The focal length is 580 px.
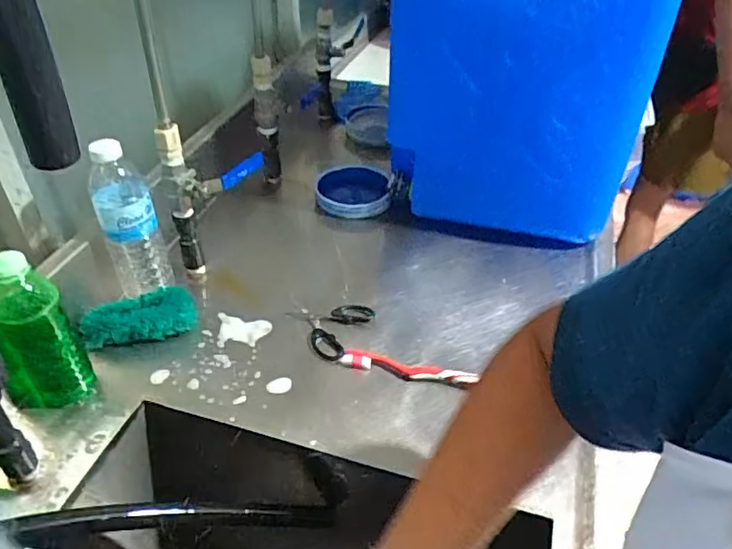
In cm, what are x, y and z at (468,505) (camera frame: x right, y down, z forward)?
(6.8, 15.2, 38.3)

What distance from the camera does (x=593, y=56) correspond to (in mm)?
649

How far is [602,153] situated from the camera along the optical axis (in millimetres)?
744

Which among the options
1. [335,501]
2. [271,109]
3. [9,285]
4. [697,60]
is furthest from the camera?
[697,60]

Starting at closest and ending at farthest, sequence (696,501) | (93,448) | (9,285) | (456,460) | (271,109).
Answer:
1. (696,501)
2. (456,460)
3. (9,285)
4. (93,448)
5. (271,109)

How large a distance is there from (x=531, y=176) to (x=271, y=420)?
47.0cm

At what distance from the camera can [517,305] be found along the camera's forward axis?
0.738 m

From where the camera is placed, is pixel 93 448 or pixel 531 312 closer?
pixel 93 448

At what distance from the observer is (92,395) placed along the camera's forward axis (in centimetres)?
61.4

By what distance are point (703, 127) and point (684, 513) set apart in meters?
1.470

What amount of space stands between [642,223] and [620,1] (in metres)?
1.061

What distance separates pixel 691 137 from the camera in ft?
4.736

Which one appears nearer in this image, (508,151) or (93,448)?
(93,448)

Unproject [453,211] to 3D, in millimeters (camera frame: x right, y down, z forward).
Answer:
(129, -92, 851)

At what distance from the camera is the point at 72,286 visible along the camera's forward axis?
651mm

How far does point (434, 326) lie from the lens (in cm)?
70.4

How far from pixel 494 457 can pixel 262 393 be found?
30.1 cm

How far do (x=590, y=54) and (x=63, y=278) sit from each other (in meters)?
0.634

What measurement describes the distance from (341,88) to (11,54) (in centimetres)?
99.3

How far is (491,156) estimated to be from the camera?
0.806 meters

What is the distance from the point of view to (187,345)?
669 mm

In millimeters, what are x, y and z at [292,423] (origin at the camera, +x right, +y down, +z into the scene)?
(-75, 152, 589)

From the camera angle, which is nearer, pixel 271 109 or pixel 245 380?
pixel 245 380
